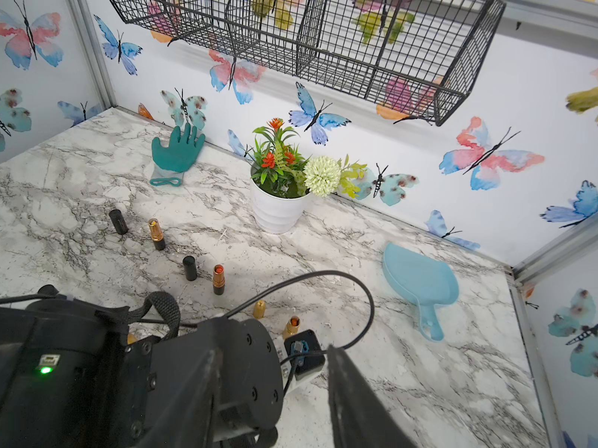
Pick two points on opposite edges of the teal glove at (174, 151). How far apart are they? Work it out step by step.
True size ≈ 15.1 cm
Edge pixels: (155, 163), (204, 135)
Size in pixels = sqrt((204 - 155)^2 + (163 - 135)^2) = 56 px
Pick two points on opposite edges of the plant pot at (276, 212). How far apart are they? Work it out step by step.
True size ≈ 9.6 cm
Edge pixels: (252, 203), (301, 215)
Size in pixels = sqrt((301 - 252)^2 + (215 - 203)^2) = 50 px
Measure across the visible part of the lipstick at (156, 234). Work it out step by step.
True size ≈ 6.0 cm
Edge pixels: (153, 218), (160, 250)
Size in pixels = sqrt((160 - 153)^2 + (250 - 218)^2) = 33 px
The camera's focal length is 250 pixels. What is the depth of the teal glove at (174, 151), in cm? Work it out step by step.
Distance = focal length * true size / size in pixels = 250 * 15.1 / 56 = 67.4 cm
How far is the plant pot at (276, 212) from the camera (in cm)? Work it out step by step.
Distance = focal length * true size / size in pixels = 250 * 9.6 / 50 = 48.0 cm
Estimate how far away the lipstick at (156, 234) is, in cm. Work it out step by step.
Distance = focal length * true size / size in pixels = 250 * 6.0 / 33 = 45.5 cm
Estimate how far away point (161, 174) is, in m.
0.59
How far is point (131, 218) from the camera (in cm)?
50.3
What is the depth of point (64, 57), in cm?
64.0
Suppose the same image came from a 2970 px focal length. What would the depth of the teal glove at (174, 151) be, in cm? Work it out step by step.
Distance = focal length * true size / size in pixels = 2970 * 15.1 / 56 = 800.8 cm
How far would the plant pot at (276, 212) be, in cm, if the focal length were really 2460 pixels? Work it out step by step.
Distance = focal length * true size / size in pixels = 2460 * 9.6 / 50 = 472.3 cm
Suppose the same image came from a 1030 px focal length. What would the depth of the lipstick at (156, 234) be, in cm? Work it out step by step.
Distance = focal length * true size / size in pixels = 1030 * 6.0 / 33 = 187.3 cm
